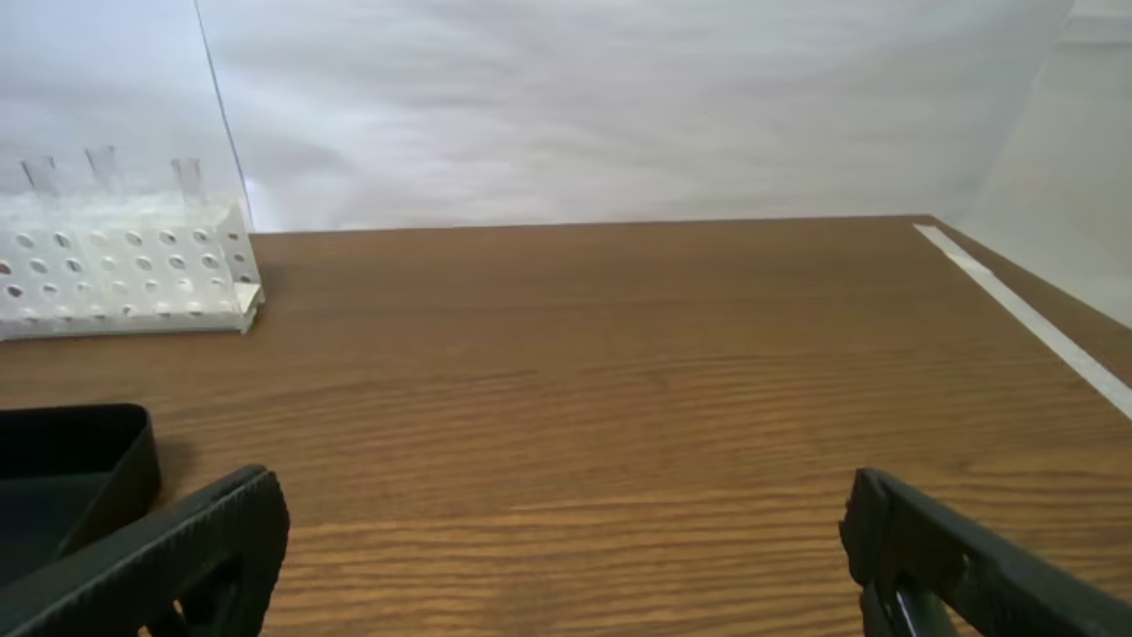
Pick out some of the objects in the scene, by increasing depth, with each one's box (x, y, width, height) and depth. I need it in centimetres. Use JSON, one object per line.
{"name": "black plastic bin", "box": [0, 403, 161, 184], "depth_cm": 31.2}
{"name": "white test tube rack", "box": [0, 147, 265, 193], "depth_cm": 40.6}
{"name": "clear test tube", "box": [85, 145, 39, 51], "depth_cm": 52.0}

